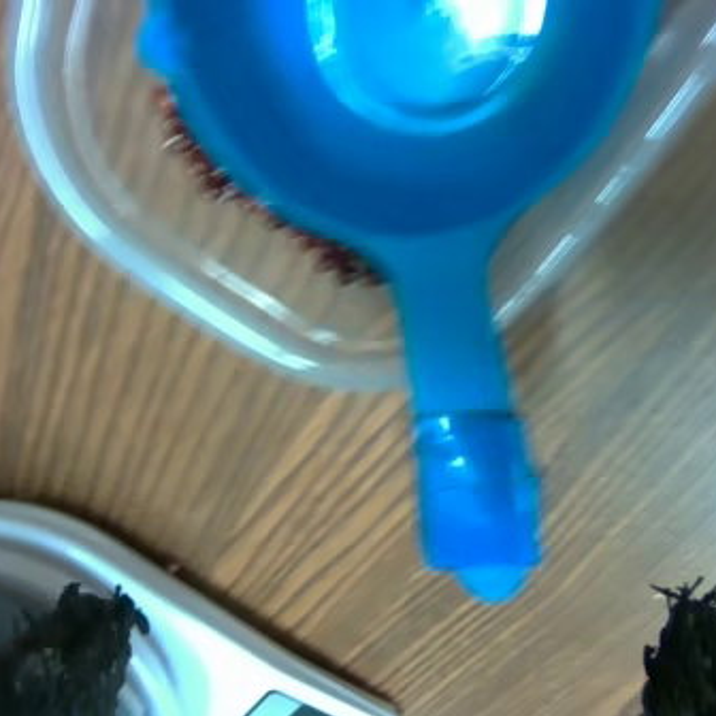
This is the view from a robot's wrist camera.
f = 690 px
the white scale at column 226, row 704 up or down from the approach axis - down
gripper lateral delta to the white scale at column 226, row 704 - 3 inches left
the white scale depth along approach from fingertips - 5 inches
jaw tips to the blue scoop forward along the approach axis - 4 inches
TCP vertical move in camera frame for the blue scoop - up
